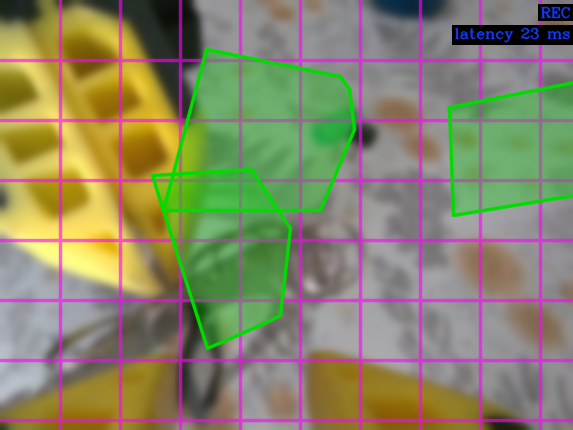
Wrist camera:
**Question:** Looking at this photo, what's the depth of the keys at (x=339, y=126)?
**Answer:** Around 344 millimeters.

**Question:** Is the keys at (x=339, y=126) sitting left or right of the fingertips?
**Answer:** Right, judging by the image.

